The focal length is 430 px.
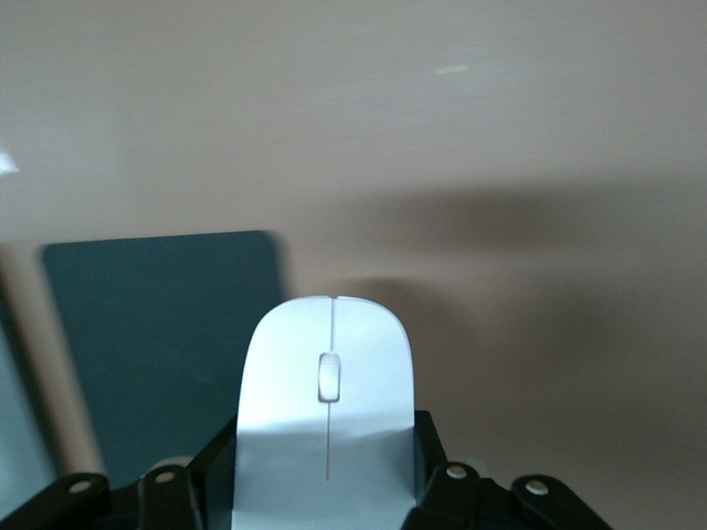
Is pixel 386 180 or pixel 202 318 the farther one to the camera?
pixel 202 318

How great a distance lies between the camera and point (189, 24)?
205 millimetres

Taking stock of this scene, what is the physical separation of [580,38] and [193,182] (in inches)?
7.53

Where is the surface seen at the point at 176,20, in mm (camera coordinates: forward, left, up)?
(206, 88, 121)

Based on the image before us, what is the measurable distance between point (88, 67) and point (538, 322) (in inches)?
10.41

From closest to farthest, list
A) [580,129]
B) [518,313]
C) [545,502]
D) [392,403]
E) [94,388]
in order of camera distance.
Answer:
1. [545,502]
2. [392,403]
3. [580,129]
4. [518,313]
5. [94,388]

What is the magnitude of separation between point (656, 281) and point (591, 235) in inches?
1.38

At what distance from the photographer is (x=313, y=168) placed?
0.690 ft

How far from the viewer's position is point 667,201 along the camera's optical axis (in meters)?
0.179

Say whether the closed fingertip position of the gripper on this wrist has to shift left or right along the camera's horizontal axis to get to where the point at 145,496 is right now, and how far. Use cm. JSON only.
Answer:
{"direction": "left", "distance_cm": 4.0}

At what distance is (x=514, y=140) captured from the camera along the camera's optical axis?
0.612 ft

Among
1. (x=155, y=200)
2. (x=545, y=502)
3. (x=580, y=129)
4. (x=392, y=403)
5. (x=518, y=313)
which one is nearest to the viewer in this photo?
(x=545, y=502)

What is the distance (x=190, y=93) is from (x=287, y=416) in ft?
0.550

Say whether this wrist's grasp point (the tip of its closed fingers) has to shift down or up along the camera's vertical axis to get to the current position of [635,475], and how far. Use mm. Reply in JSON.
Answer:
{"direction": "down", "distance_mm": 42}

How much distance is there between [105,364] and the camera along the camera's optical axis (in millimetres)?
276

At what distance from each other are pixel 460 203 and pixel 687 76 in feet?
0.323

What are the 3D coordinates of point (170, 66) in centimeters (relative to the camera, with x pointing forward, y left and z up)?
(21.3, 9.3, 10.2)

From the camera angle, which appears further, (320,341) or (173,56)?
(173,56)

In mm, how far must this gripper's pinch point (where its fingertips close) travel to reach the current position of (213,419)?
132

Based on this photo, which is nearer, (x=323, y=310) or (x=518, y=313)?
(x=323, y=310)

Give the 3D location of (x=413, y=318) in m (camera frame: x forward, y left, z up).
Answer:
(0.220, -0.029, -0.025)

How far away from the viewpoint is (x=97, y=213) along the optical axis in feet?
0.808

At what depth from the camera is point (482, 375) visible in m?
0.220

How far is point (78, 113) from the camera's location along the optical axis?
23.1cm

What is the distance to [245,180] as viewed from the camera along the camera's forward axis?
22.0cm

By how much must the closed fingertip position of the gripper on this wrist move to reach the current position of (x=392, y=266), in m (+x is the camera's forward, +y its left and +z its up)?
(0.051, -0.028, 0.064)

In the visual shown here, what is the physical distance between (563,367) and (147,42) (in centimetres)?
26.2
